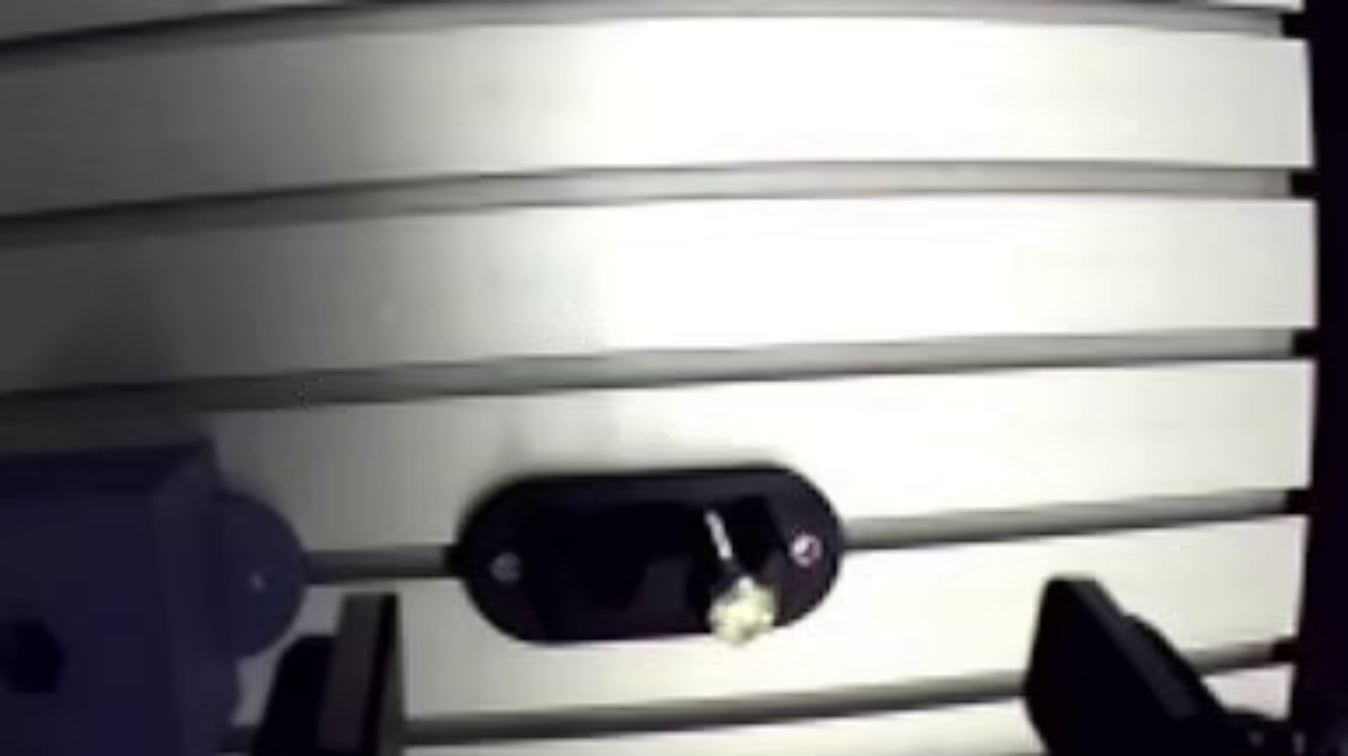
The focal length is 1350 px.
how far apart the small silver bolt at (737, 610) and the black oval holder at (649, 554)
Close to 3.6 cm.
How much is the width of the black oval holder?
4.5 cm or so.
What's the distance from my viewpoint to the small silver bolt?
The camera is 32.1 cm from the small silver bolt.
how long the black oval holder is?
It comes to about 10.9 cm.
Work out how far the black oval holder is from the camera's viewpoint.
Around 35.0 cm.
